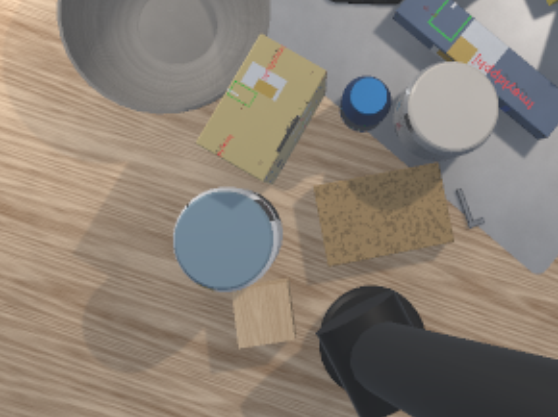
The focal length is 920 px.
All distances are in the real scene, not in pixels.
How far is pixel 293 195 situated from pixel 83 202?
0.636 ft

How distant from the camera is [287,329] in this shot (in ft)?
2.723

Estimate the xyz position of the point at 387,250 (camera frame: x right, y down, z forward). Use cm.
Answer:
(9.9, 3.9, 83.5)

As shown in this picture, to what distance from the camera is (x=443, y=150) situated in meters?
0.748

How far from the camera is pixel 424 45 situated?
2.829 ft

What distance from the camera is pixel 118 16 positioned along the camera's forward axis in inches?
34.00

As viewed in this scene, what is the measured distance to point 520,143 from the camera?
86.1cm

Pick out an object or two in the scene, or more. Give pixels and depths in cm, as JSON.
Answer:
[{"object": "box", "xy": [489, 54], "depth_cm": 82.3}, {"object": "block", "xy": [264, 314], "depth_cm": 83.1}]

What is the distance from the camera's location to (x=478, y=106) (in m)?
0.739

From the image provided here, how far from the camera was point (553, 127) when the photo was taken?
0.822 metres

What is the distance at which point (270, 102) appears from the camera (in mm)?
707

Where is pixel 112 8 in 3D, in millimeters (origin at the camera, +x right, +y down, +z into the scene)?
(-155, -186, 859)
